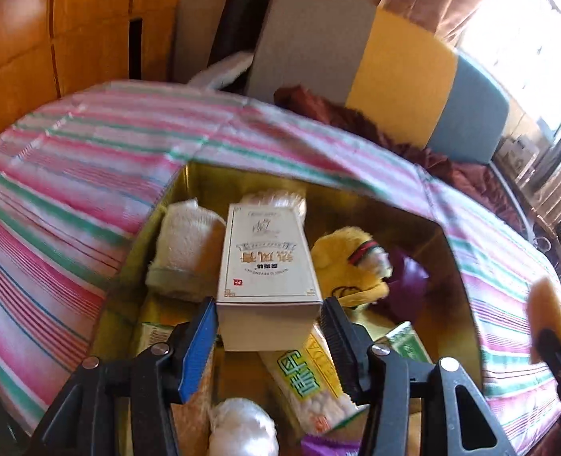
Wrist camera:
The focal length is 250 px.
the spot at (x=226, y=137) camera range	31.1 centimetres
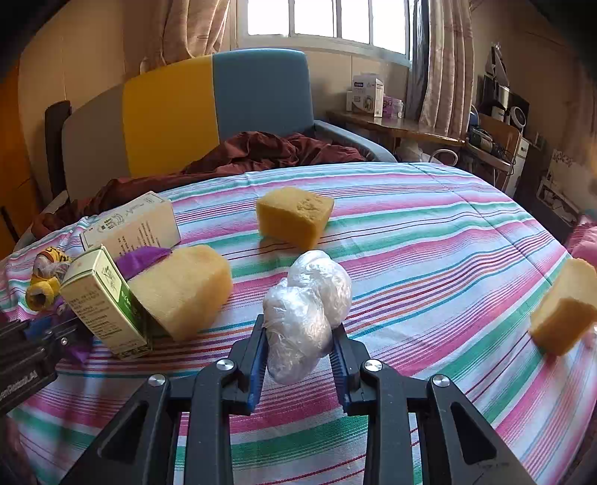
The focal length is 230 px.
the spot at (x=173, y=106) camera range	59.4 centimetres
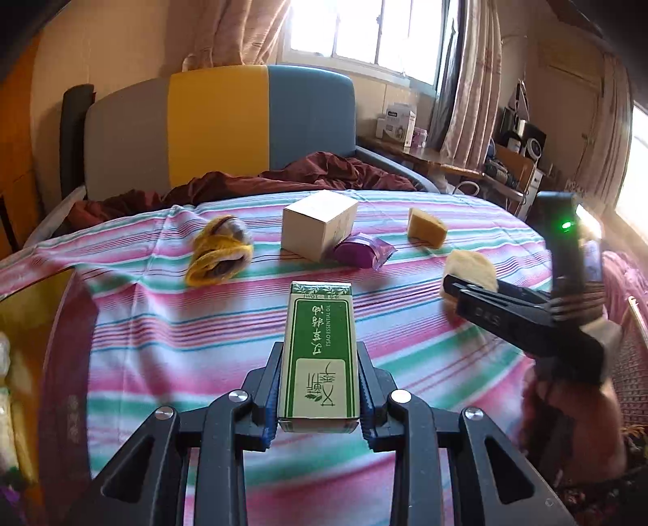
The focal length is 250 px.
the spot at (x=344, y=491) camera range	9.8 centimetres
